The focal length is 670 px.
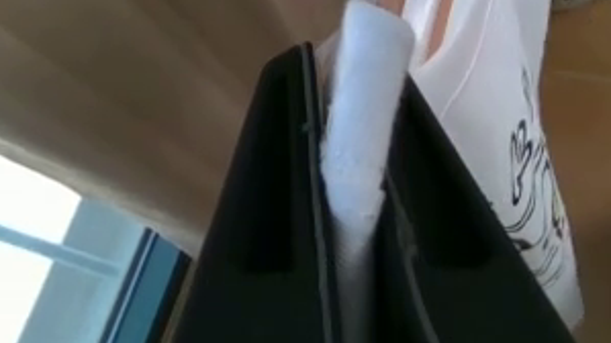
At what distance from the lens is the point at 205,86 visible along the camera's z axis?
95.1 cm

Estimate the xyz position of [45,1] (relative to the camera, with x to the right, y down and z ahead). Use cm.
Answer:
(-26.7, -17.5, 66.5)

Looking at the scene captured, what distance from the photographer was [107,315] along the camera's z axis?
141.8cm

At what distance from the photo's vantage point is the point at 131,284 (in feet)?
4.68

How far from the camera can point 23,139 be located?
0.67 meters

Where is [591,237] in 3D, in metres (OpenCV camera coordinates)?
(0.504, 0.114, 1.221)

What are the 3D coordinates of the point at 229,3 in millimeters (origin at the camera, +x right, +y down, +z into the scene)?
(-119, -265, 1027)

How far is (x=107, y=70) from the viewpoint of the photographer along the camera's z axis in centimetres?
79.2

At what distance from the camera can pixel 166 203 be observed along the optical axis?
0.93 meters

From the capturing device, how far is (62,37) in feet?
2.33

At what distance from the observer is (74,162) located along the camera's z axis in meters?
0.74

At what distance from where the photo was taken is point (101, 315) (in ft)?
4.65

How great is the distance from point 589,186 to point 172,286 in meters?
0.84
